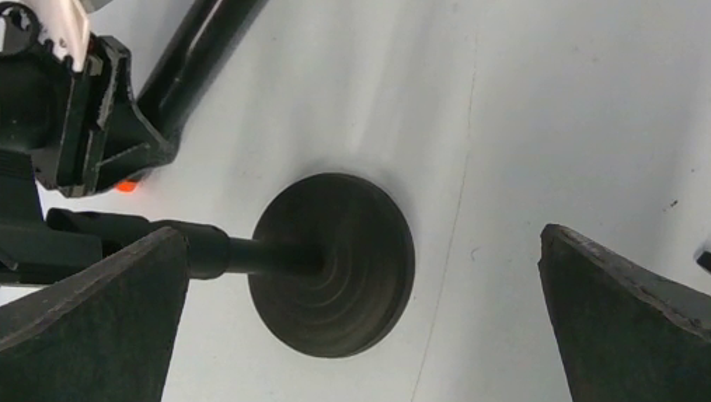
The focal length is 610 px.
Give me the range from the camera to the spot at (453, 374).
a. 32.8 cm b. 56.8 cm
a

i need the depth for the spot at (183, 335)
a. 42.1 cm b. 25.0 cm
a

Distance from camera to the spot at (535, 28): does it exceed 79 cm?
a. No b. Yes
a

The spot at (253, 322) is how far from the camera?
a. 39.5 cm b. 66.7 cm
a

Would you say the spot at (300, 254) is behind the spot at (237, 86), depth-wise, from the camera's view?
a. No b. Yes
a

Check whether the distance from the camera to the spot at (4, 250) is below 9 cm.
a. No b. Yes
a

